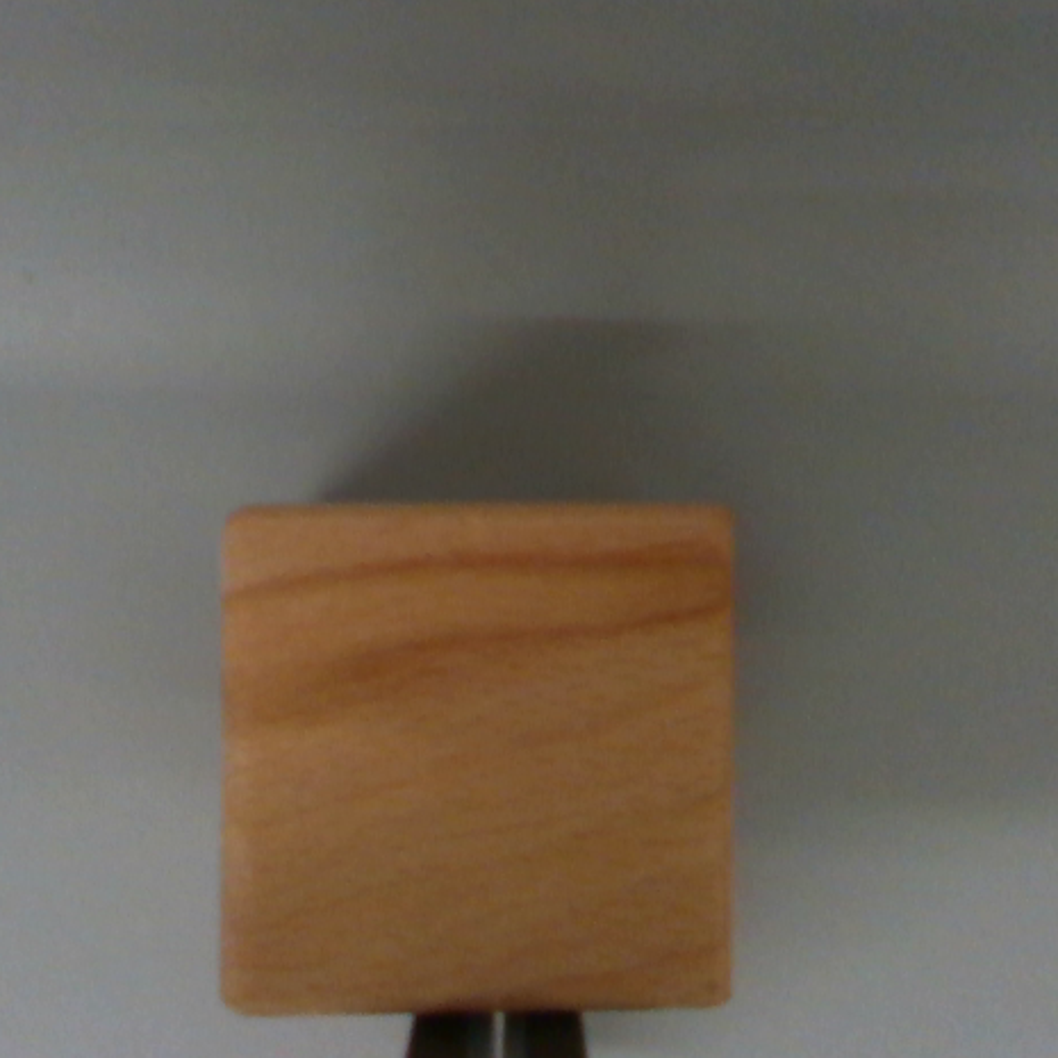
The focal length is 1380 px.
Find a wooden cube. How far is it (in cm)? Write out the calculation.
Pixel: (481, 692)
Endpoints: (226, 759), (731, 759)
Span in pixels = 731 - 226 = 505 px
Real span ≈ 4.3 cm
Distance = focal length × real span / span in pixels = 1380 × 4.3 / 505 = 11.8 cm
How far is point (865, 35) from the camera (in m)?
0.161
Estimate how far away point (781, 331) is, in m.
0.161
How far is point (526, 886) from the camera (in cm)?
11.9
